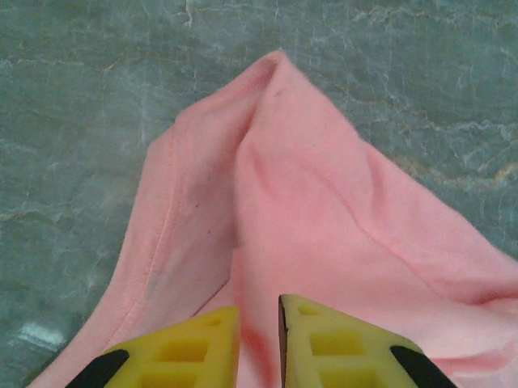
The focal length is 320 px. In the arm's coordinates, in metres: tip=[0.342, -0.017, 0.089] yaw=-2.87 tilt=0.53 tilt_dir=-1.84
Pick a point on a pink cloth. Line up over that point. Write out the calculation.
Pink cloth: at (324, 210)
Where the gripper would land: (219, 261)
Offset right in the image ~ 0.054 m
Offset up in the image ~ 0.025 m
Image right, in the arm's axes = (cos(yaw), sin(yaw)) = (cos(-2.87), sin(-2.87)) = (-0.963, -0.268)
Image up, in the arm's axes = (-sin(yaw), cos(yaw)) = (0.268, -0.963)
Move = offset right * image right + offset up * image up = 0.054 * (-0.963, -0.268) + 0.025 * (0.268, -0.963) = (-0.045, -0.039) m
New position = tip + move = (0.342, -0.017) + (-0.045, -0.039) = (0.297, -0.056) m
Distance to move = sqrt((-0.045)**2 + (-0.039)**2) = 0.060 m
Lined up to begin with (within 0.02 m)? 0.060 >= 0.02, so no
